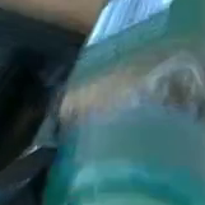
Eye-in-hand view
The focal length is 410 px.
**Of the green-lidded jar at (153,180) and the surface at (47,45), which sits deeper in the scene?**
the surface at (47,45)

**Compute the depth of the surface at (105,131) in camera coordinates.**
9.0 centimetres

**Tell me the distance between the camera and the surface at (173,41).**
10.4 centimetres

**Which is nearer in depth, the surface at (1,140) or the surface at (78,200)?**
the surface at (78,200)

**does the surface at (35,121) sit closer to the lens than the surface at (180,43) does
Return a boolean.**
false

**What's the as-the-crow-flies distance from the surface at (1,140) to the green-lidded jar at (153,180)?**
8.2 centimetres

